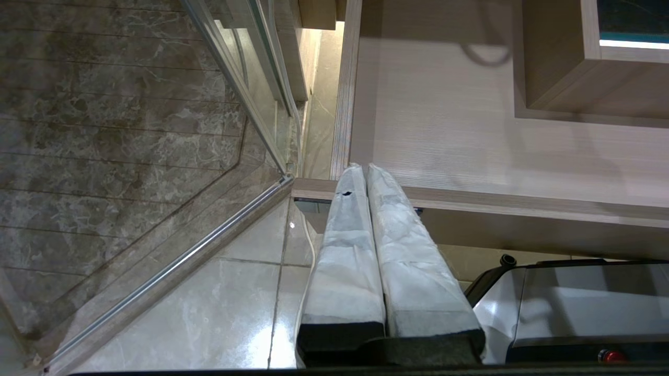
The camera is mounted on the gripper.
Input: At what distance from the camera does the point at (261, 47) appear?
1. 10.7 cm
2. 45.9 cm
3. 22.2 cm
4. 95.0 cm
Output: 2
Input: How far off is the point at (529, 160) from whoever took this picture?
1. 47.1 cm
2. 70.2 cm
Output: 1
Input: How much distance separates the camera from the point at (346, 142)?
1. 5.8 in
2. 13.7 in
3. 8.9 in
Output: 2
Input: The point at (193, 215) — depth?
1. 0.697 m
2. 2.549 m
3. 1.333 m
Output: 1
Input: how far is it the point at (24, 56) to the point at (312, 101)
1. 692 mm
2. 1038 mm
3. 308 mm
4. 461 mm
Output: 1
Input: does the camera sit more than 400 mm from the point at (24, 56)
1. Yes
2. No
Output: 1
